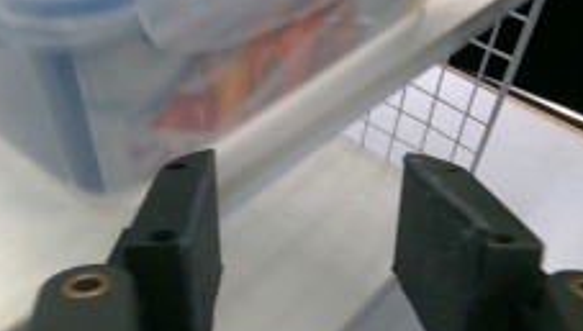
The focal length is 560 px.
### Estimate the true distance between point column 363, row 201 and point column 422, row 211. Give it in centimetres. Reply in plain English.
It's about 32.5 cm.

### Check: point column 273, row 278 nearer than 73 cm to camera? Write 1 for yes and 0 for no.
1

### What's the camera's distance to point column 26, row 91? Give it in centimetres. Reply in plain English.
Its depth is about 13.4 cm.

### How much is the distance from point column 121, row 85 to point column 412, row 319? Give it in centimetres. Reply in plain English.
It comes to 29.2 cm.

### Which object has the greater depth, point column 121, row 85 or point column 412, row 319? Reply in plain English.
My answer is point column 412, row 319.

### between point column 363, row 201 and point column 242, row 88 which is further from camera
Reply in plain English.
Point column 363, row 201 is the more distant one.

